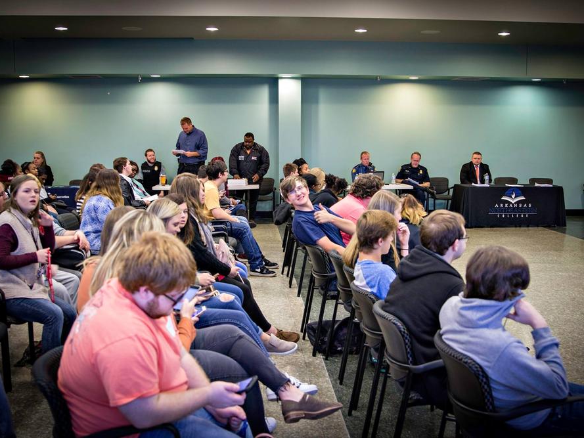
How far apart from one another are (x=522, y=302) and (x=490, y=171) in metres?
10.9

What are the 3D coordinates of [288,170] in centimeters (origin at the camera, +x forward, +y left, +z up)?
(868, 6, 71)

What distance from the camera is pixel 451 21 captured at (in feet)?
30.4

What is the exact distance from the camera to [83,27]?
9995 mm

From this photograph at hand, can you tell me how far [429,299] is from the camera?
2.55m

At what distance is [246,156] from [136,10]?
3.34 meters

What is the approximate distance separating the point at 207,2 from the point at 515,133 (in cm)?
713

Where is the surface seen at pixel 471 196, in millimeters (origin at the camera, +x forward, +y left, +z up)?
(10576, -3197, 398)

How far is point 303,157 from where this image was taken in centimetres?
1221

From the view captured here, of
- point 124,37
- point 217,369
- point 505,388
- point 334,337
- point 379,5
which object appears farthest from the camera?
point 124,37

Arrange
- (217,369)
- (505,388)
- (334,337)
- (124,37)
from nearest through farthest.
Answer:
1. (505,388)
2. (217,369)
3. (334,337)
4. (124,37)

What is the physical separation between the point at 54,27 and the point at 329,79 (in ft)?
16.8

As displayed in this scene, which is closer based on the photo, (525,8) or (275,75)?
(525,8)

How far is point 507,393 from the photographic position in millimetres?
2090

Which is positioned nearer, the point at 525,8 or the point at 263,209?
the point at 525,8

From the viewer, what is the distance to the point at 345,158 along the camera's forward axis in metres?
12.2

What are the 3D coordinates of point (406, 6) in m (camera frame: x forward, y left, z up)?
(9.03, -1.74, 3.23)

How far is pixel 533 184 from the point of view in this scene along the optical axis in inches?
448

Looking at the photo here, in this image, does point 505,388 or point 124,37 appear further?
point 124,37

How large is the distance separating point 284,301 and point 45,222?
2.22 m

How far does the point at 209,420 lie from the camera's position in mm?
2197

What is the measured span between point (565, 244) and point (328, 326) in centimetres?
571

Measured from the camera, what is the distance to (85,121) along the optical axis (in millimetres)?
11842
